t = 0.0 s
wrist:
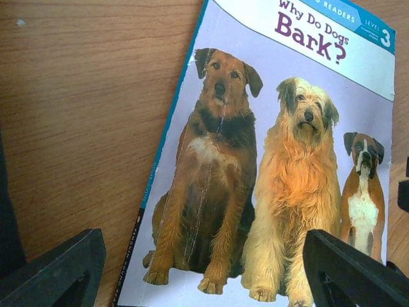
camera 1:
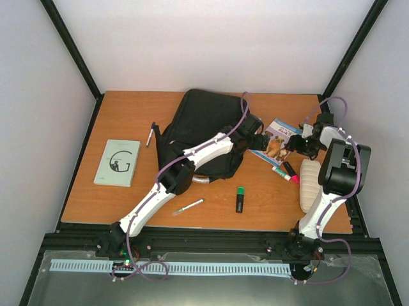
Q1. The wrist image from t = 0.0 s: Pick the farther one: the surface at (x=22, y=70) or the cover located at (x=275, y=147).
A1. The cover located at (x=275, y=147)

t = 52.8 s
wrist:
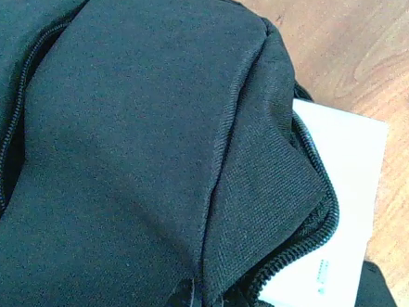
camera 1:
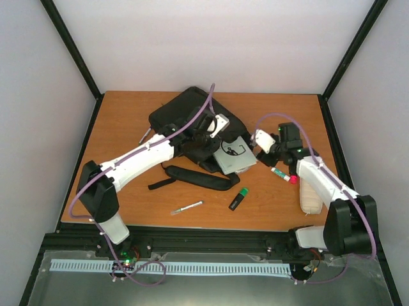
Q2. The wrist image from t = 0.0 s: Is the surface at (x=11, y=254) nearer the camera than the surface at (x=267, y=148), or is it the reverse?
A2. The surface at (x=11, y=254)

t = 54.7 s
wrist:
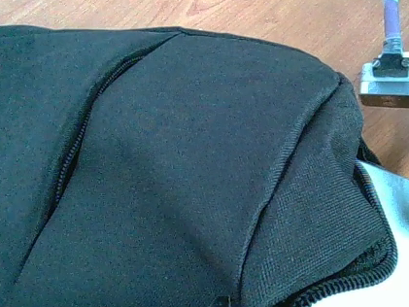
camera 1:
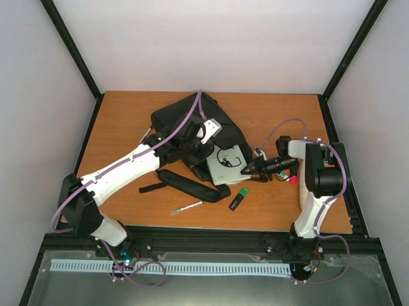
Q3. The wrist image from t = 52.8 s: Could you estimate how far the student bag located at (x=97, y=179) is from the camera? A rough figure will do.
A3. Approximately 15 centimeters

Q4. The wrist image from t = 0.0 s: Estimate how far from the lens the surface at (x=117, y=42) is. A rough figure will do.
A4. Approximately 12 centimeters

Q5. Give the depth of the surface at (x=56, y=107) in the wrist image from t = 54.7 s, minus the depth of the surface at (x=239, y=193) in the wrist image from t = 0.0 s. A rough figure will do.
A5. 13 centimeters

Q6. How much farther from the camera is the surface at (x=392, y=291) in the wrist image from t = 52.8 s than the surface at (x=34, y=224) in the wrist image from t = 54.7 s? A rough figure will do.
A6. 4 centimeters

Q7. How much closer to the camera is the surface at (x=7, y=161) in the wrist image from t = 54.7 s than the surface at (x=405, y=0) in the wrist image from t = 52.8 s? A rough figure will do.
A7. 11 centimeters

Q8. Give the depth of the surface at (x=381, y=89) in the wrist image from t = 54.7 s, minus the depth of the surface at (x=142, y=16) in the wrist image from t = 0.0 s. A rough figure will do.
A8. 13 centimeters

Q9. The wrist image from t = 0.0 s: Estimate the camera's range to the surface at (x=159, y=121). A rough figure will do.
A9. Approximately 12 centimeters

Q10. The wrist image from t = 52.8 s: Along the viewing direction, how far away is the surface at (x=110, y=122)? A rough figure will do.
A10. Approximately 16 centimeters

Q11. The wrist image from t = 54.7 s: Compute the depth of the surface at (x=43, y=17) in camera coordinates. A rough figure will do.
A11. Approximately 45 centimeters

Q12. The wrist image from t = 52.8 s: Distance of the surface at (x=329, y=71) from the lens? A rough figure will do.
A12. Approximately 34 centimeters

